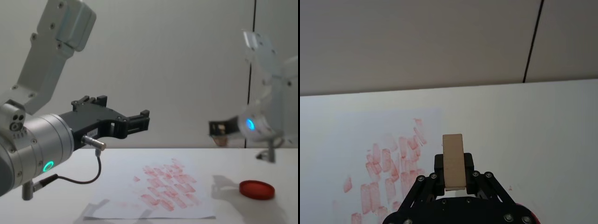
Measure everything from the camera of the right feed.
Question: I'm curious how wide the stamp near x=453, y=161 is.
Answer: about 1.9cm

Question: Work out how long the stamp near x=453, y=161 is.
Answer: about 4.8cm

